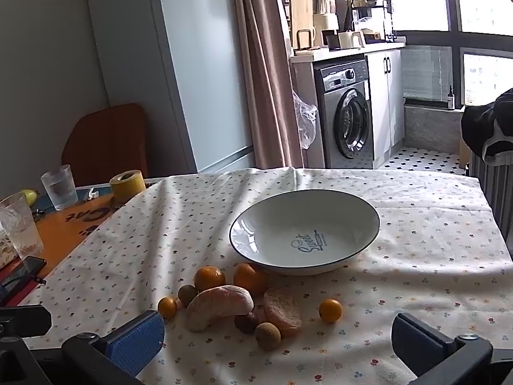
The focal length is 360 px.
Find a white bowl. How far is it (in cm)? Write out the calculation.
Location: (302, 231)
Opposite edges: (229, 232), (378, 232)
Apparent size = 378 - 229 = 149 px
Real size ≈ 20.7 cm
Distance from the camera = focal length · real size / apparent size = 360 · 20.7 / 149 = 50.0 cm
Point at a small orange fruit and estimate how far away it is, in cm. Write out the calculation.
Location: (248, 277)
Opposite edges: (235, 269), (266, 289)
Apparent size = √((266 - 235)² + (289 - 269)²) = 37 px
Real size ≈ 4.4 cm
Distance from the camera = focal length · real size / apparent size = 360 · 4.4 / 37 = 42.8 cm
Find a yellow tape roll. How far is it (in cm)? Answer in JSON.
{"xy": [127, 184], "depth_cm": 75.6}
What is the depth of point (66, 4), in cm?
113.1
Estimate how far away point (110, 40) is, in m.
1.239
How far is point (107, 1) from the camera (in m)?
1.130
